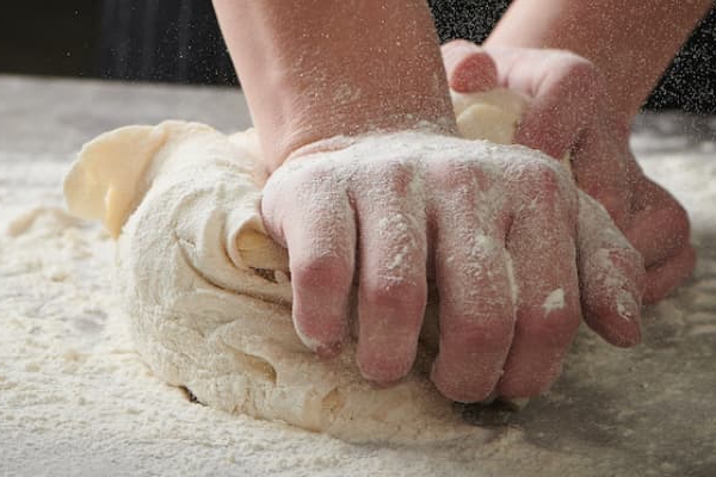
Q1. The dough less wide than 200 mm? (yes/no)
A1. Yes.

